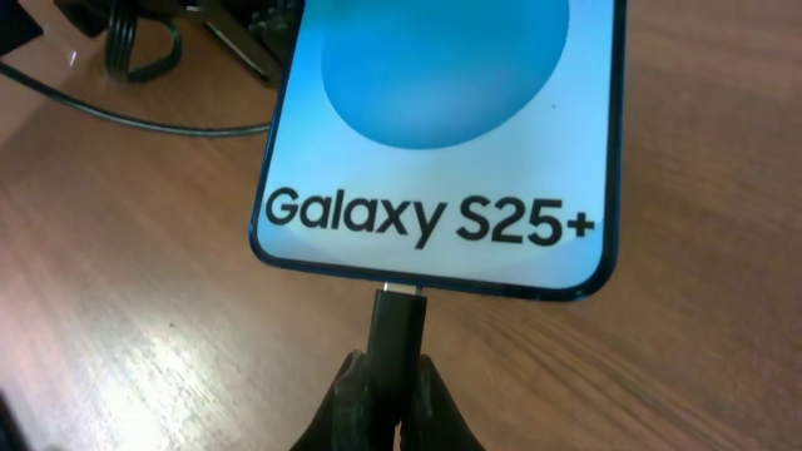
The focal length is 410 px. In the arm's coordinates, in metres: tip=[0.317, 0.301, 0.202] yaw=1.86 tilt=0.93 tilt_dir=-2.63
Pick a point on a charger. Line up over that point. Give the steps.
Charger: pixel (401, 328)
Where the gripper would land: (396, 373)
Gap right in the image ≈ 0.005 m
Gap up in the image ≈ 0.007 m
Image right, in the arm's axes = (cos(yaw), sin(yaw)) = (cos(1.86), sin(1.86)) = (-0.285, 0.958)
Image up, in the arm's axes = (-sin(yaw), cos(yaw)) = (-0.958, -0.285)
Move = gap right * image right + gap up * image up = 0.005 * (-0.285, 0.958) + 0.007 * (-0.958, -0.285) = (-0.008, 0.003) m
Goal = tip + move = (0.317, 0.301) + (-0.008, 0.003) = (0.309, 0.304) m
Distance to move = sqrt((-0.008)^2 + 0.003^2) = 0.009 m
Lined up already (within 0.02 m)? 0.009 < 0.02, so yes
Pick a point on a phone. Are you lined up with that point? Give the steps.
Phone: pixel (437, 138)
Where the gripper would land: (396, 373)
Gap right in the image ≈ 0.018 m
Gap up in the image ≈ 0.042 m
Image right, in the arm's axes = (cos(yaw), sin(yaw)) = (cos(1.86), sin(1.86)) = (-0.285, 0.958)
Image up, in the arm's axes = (-sin(yaw), cos(yaw)) = (-0.958, -0.285)
Move = gap right * image right + gap up * image up = 0.018 * (-0.285, 0.958) + 0.042 * (-0.958, -0.285) = (-0.045, 0.005) m
Goal = tip + move = (0.317, 0.301) + (-0.045, 0.005) = (0.272, 0.306) m
Distance to move = sqrt((-0.045)^2 + 0.005^2) = 0.045 m
Lined up (within 0.02 m)? 0.045 >= 0.02, so no
